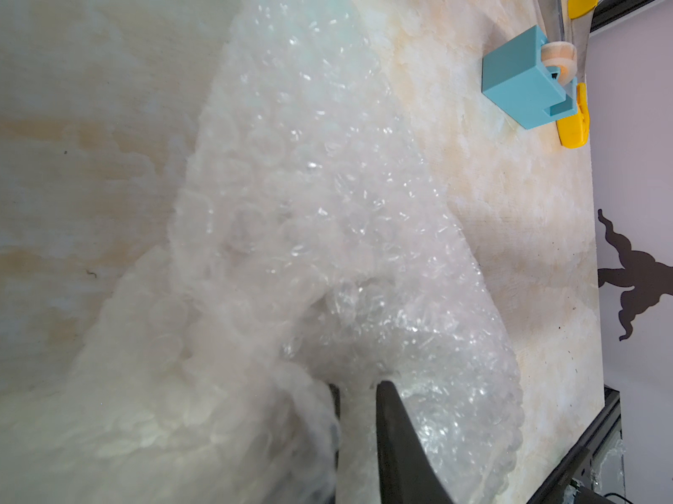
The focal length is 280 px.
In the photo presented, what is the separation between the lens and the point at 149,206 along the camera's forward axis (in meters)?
0.137

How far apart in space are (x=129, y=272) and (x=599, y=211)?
79.6 centimetres

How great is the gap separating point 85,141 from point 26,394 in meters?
0.096

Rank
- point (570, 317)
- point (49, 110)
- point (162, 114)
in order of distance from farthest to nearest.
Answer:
point (570, 317) → point (162, 114) → point (49, 110)

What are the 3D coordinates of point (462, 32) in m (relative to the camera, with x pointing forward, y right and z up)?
(0.285, 0.133, 0.217)

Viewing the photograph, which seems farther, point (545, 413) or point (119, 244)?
point (545, 413)

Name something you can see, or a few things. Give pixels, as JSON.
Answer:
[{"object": "bubble wrap", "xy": [318, 218]}]

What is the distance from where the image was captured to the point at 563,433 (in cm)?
40.4

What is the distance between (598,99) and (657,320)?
438 millimetres

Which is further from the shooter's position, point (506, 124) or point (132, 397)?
point (506, 124)

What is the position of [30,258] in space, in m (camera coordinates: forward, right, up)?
(0.116, -0.118, -0.002)

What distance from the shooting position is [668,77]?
0.484 metres

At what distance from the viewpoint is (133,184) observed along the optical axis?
0.134 meters

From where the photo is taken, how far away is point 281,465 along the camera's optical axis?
0.412 feet

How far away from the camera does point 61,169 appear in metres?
0.121

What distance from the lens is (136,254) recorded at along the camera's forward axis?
0.134m

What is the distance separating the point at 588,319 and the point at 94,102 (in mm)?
684

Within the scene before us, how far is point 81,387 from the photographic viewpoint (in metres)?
0.124
